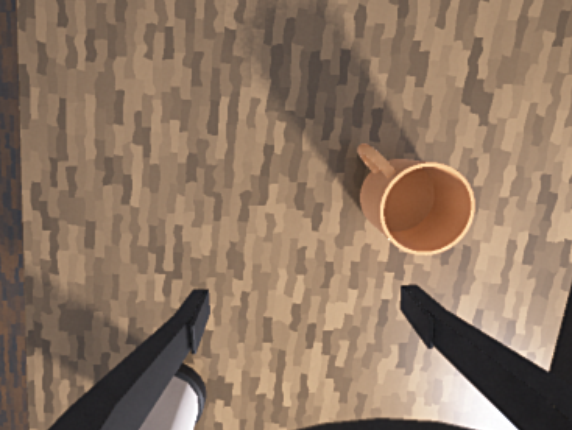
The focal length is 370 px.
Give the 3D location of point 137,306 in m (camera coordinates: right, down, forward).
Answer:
(-0.177, 0.109, 0.434)

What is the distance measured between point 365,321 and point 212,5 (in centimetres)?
38.8

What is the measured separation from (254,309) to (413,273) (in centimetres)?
19.0

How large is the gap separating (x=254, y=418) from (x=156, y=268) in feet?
0.745

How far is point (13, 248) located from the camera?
1.131 metres

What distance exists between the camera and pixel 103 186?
0.406 m

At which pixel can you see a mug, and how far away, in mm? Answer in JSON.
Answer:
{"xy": [415, 203], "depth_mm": 412}

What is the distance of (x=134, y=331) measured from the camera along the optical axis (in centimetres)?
44.0

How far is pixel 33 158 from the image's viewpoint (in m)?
0.398

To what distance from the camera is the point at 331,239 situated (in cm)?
42.3

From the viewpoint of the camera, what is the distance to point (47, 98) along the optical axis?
1.268 feet

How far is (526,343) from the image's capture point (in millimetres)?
452

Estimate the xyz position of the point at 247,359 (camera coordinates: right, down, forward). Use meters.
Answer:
(-0.049, 0.176, 0.450)

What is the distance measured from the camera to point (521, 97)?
39.7 cm
